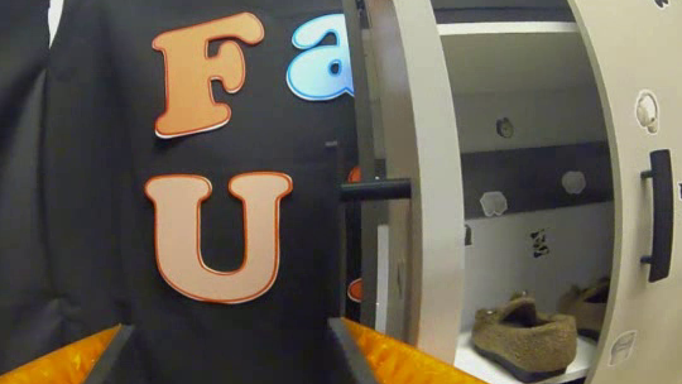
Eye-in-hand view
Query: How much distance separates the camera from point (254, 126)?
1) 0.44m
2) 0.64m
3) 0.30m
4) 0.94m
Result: 4) 0.94m
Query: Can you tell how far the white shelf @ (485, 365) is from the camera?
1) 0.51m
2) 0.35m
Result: 1) 0.51m
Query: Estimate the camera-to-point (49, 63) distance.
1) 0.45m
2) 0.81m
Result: 2) 0.81m
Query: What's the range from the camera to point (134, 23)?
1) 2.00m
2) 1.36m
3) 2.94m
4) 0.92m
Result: 4) 0.92m
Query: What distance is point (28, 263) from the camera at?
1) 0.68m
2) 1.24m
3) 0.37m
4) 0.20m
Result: 1) 0.68m
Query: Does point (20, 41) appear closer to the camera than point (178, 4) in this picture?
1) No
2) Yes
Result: 2) Yes
